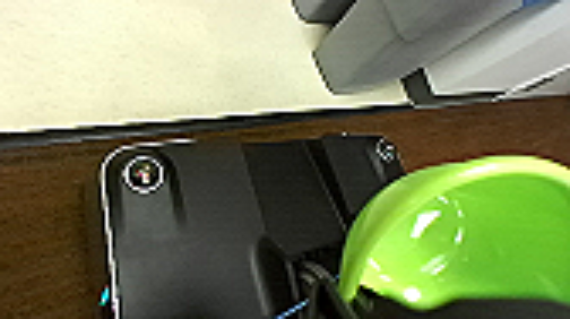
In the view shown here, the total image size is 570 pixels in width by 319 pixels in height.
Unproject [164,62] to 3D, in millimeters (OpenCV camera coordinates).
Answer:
(-342, -276, 876)

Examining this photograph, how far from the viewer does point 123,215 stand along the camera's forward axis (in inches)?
16.82

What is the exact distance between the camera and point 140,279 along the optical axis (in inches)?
16.06

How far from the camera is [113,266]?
400mm

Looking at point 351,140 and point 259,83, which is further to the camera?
point 259,83

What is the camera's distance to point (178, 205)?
468mm

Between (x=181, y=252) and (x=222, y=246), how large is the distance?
5.9cm

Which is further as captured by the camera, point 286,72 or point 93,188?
point 286,72

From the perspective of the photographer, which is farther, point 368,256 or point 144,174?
point 144,174

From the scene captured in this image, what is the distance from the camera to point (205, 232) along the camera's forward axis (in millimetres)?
467

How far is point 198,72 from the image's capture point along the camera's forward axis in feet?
2.963

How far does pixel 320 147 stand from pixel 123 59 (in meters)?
0.593

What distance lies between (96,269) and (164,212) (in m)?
0.123

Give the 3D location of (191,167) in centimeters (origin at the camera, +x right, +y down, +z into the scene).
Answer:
(-15.2, 1.4, 50.4)

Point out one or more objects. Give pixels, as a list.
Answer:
- lime green bowl (466, 229)

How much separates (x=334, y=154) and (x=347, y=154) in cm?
4.0

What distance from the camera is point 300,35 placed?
100.9cm

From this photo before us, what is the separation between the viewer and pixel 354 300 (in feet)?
0.457
